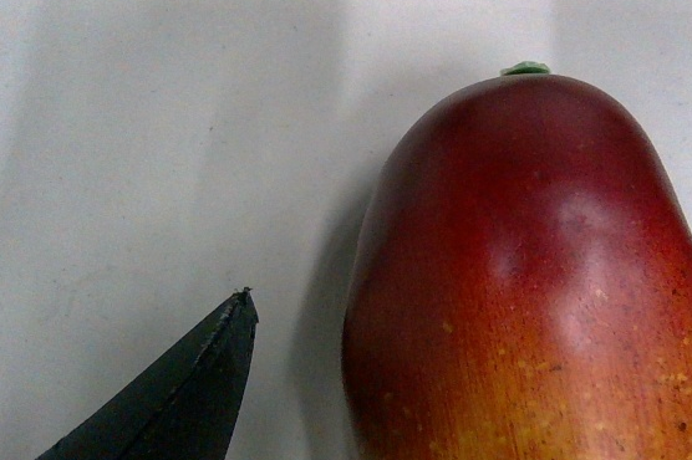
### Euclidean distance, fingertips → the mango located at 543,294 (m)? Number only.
0.037

